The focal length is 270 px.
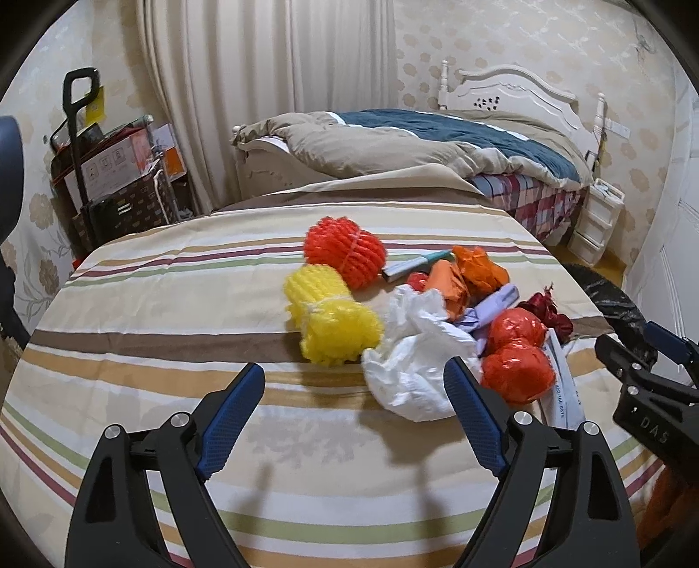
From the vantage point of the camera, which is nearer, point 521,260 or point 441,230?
point 521,260

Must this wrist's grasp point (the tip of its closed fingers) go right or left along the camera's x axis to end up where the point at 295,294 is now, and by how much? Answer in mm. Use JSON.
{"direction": "left", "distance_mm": 36}

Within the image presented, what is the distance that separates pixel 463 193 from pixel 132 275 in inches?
19.95

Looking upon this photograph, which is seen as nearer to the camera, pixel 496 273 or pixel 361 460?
pixel 361 460

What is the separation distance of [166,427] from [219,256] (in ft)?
0.853

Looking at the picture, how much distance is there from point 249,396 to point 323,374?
0.266 ft

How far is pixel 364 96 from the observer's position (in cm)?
186.4

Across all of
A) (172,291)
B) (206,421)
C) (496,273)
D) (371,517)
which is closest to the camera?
(206,421)

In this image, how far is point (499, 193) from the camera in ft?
1.947

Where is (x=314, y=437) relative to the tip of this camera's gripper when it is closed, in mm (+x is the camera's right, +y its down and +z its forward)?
(-21, 50, 11)

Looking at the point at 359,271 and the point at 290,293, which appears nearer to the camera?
the point at 290,293

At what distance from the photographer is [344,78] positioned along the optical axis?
1.661 metres

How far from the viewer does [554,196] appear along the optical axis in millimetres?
905

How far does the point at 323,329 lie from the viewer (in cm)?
15.0

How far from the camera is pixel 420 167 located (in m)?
0.377

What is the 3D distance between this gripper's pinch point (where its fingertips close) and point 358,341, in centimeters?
3.0

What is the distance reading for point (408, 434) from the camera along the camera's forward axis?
0.141 m

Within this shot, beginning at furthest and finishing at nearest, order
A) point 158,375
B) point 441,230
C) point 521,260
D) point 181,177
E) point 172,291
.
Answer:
point 181,177 > point 441,230 > point 521,260 > point 172,291 > point 158,375

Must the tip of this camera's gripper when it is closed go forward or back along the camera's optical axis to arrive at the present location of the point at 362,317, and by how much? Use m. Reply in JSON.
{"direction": "forward", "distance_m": 0.025}

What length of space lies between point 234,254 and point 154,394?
7.23 inches

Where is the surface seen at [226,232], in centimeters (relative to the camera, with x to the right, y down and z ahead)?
(-16.7, -8.3, 32.8)

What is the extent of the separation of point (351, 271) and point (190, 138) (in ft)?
6.004

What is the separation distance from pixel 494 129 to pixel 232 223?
167.8cm

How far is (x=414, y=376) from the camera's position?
126mm

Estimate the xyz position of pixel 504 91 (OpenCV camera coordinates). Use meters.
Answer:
(1.275, -1.679, 1.459)

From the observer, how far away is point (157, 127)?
1.127 meters

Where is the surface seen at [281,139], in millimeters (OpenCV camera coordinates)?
(-253, -560, 833)
